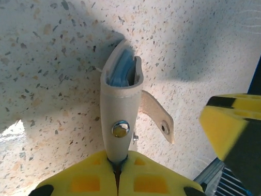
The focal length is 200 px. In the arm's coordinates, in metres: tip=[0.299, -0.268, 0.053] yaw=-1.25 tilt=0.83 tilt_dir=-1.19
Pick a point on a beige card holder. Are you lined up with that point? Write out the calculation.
Beige card holder: at (120, 101)
Where the gripper would land if it went straight down: (65, 127)
Offset right in the picture ≈ -0.006 m (as if seen from straight overhead; perspective puts the point's pixel right of the landing spot)
Offset up in the picture ≈ 0.038 m
Picture right, in the arm's axes = (cos(yaw), sin(yaw)) = (cos(-1.25), sin(-1.25)) = (0.315, -0.949)
Picture up, in the arm's axes = (-sin(yaw), cos(yaw)) = (0.949, 0.315)
Move = offset right × picture right + offset up × picture up = -0.006 × (0.315, -0.949) + 0.038 × (0.949, 0.315) = (0.034, 0.018) m
Goal = tip + move = (0.299, -0.268) + (0.034, 0.018) = (0.333, -0.250) m
Length of the move = √(0.034² + 0.018²) = 0.038 m
Lined up (within 0.02 m)? 0.038 ≥ 0.02, so no
